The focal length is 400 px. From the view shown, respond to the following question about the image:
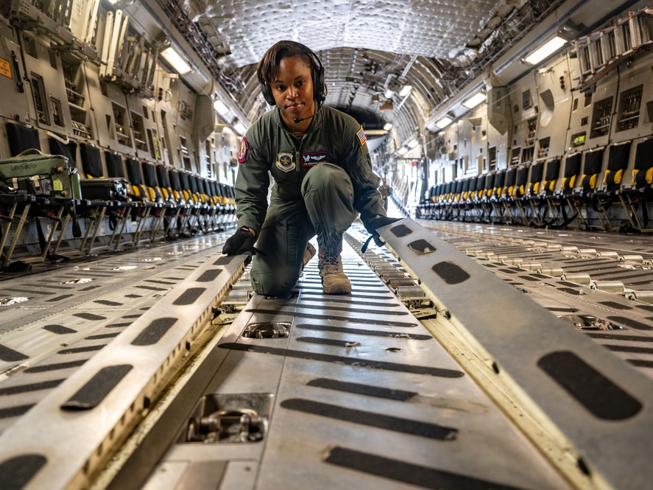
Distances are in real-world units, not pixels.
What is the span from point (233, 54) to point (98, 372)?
40.8 ft

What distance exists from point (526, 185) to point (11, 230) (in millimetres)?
11339

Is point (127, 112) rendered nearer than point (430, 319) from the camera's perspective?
No

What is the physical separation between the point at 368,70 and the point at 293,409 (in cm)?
1789

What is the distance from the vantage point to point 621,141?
8051 mm

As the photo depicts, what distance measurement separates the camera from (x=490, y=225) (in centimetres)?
1264

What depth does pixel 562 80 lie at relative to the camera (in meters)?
9.84

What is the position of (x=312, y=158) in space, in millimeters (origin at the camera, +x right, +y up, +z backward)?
(-91, 554, -2571)

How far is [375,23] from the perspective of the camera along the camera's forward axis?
34.5 feet

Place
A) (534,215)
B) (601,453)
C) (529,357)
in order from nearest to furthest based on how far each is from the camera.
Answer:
(601,453) → (529,357) → (534,215)

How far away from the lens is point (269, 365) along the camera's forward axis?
1414 mm

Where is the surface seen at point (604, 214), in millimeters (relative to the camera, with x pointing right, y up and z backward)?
(5720, 638, -8452)

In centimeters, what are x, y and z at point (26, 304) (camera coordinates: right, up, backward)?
(-203, -40, -267)

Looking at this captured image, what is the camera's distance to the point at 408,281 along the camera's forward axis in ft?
10.0

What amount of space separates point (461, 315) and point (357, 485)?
583 mm

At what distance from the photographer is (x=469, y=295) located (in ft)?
4.23

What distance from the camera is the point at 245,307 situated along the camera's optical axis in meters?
2.34

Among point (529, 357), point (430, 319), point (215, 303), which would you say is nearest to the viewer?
point (529, 357)

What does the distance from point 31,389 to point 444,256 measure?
1518mm

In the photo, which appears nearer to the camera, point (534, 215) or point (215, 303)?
point (215, 303)

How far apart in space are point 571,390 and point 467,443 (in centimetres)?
25

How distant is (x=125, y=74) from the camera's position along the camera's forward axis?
316 inches

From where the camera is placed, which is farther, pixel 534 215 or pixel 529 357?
pixel 534 215
